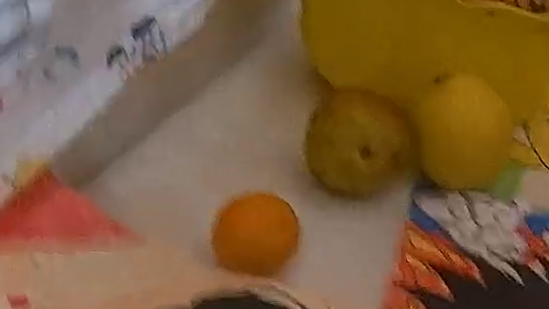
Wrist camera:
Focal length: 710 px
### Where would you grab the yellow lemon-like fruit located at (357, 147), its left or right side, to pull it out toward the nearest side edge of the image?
right

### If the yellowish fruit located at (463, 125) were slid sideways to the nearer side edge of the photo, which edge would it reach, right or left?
right

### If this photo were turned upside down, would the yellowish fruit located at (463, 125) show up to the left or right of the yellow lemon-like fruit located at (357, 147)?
left

